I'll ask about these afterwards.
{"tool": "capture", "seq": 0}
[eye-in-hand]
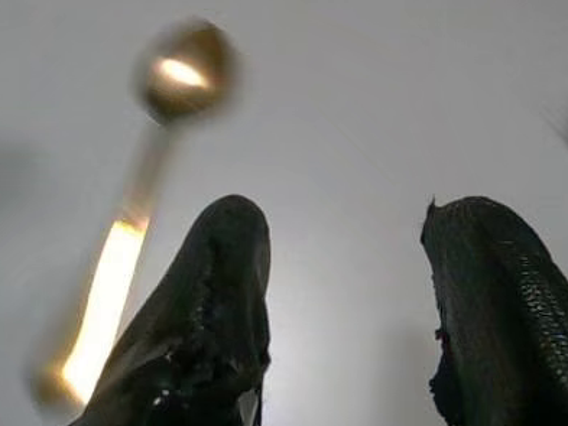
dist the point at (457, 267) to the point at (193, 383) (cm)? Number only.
4.1
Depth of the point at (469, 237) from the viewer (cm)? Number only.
8.4
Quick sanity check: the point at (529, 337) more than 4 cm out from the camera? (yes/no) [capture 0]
Yes
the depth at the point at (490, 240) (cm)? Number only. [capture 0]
8.0
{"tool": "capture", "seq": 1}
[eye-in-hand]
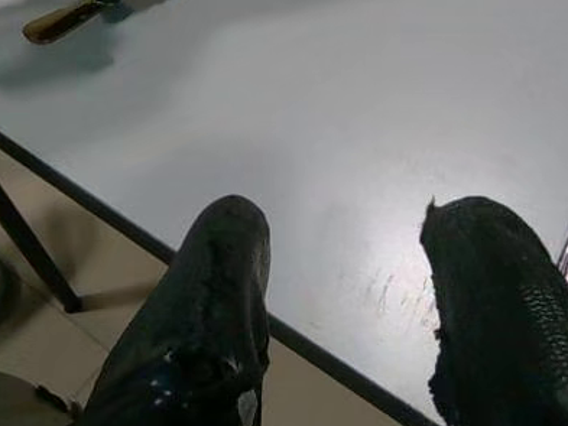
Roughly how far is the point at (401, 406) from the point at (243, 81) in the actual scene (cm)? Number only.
14.8
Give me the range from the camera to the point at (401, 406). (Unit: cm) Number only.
17.7
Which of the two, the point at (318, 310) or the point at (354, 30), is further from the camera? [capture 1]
point at (354, 30)
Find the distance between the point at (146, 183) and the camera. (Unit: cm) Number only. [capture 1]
23.4
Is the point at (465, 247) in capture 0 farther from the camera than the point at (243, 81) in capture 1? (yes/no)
No
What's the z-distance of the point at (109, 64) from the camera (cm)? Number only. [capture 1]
27.3
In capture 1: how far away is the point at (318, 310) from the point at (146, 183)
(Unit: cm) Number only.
8.8
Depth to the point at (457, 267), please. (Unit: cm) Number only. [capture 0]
8.4
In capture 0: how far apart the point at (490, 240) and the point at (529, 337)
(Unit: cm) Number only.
1.7
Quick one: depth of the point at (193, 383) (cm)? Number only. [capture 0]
6.6
